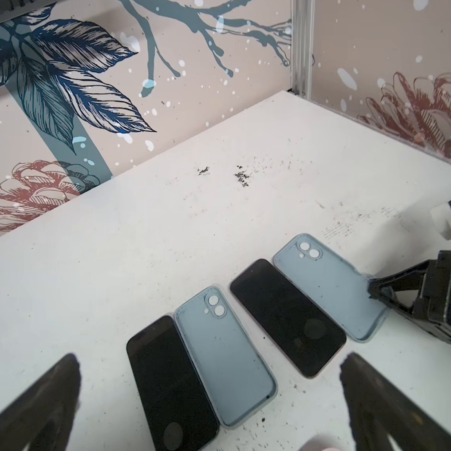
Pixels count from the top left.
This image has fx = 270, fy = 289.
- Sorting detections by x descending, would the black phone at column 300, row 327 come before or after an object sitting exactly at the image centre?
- before
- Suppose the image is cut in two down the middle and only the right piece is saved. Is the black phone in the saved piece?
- yes
